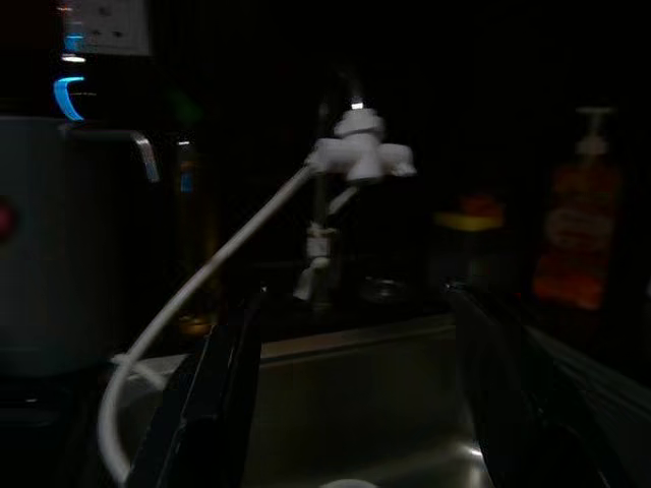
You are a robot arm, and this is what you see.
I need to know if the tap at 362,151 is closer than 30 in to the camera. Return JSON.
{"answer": true}

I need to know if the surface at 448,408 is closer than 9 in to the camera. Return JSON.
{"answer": false}

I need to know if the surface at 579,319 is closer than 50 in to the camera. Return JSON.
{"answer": true}

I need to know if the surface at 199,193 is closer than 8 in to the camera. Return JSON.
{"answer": false}

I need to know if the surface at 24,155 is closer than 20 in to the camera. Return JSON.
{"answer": true}

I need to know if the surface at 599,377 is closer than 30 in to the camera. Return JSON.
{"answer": true}

